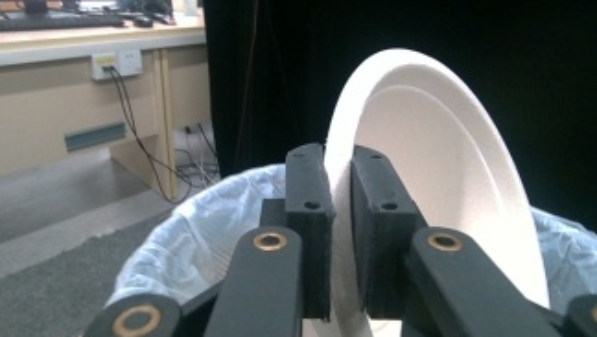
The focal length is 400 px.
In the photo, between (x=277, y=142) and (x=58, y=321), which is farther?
(x=277, y=142)

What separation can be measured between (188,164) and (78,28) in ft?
2.757

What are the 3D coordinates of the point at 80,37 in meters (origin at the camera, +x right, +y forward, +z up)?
(-0.713, 1.277, 0.428)

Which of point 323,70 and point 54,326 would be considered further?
point 323,70

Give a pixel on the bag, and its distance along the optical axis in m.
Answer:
(179, 240), 0.206 m

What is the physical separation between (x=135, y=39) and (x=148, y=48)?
0.185 ft

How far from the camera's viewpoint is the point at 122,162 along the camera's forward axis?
2005 mm

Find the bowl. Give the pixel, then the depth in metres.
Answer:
[446,164], 0.211 metres

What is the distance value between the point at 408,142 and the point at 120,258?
1434 mm

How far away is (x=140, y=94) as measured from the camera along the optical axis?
1483 mm

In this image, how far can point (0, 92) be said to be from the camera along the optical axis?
1159 mm

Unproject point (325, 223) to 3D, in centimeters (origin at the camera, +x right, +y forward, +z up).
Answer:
(0.5, 7.9, -1.1)

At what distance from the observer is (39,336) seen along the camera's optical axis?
1.120 meters

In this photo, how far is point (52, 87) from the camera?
125.5 centimetres

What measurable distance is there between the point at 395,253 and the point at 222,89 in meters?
1.409

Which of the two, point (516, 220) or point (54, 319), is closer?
point (516, 220)

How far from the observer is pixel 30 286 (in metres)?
1.275

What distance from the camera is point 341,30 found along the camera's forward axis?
1283 mm

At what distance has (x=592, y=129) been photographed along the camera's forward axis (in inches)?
35.40
